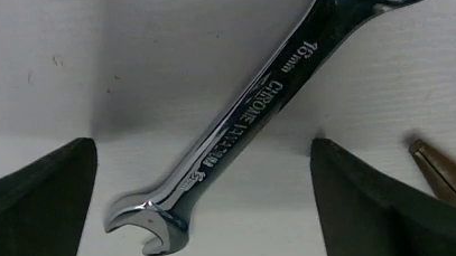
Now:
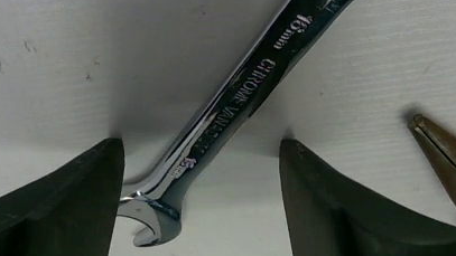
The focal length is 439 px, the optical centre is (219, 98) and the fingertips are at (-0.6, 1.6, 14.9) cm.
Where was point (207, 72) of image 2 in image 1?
[219, 91]
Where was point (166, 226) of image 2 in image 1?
[174, 237]
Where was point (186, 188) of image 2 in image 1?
[195, 200]
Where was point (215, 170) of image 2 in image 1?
[225, 181]
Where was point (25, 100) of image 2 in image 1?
[49, 109]
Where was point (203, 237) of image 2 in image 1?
[211, 248]
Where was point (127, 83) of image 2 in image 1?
[143, 97]
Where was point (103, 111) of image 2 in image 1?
[120, 122]
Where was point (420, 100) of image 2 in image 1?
[421, 126]
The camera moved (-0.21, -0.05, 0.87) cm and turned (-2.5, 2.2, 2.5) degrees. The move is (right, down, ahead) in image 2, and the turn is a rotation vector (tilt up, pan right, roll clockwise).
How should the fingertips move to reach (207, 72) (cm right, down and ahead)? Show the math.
Same point in image 1: (219, 91)
Lens distortion: small
With the camera's turn undone = (219, 91) rotated by (2.5, -2.2, -2.5) degrees = (201, 72)
Disparity in x = 201 - 207 = -6 px, too small to triangulate
Estimated depth: about 12.6 cm
Right of the camera = (x - centre x) * depth / focal length = (207 - 219) * 12.6 / 439 = -0.3 cm
Down from the camera = (y - centre y) * depth / focal length = (72 - 98) * 12.6 / 439 = -0.7 cm
From the fingertips = (right, down, depth) - fingertips = (-0.3, -0.7, 12.6) - (-0.6, 1.6, 14.9) = (0.3, -2.3, -2.3) cm
If I closed now, would that point be between the fingertips? no
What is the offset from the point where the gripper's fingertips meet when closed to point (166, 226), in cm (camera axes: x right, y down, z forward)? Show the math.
Same point in image 1: (174, 237)
Lens distortion: small
With the camera's turn undone = (174, 237) rotated by (2.5, -2.2, -2.5) degrees = (163, 219)
Disparity in y = 219 - 226 = -7 px, too small to triangulate
Estimated depth: about 17.3 cm
Right of the camera = (x - centre x) * depth / focal length = (166 - 219) * 17.3 / 439 = -2.1 cm
Down from the camera = (y - centre y) * depth / focal length = (226 - 98) * 17.3 / 439 = 5.0 cm
From the fingertips = (right, down, depth) - fingertips = (-2.1, 5.0, 17.3) - (-0.6, 1.6, 14.9) = (-1.5, 3.4, 2.4) cm
If I closed now, would that point be between the fingertips? no
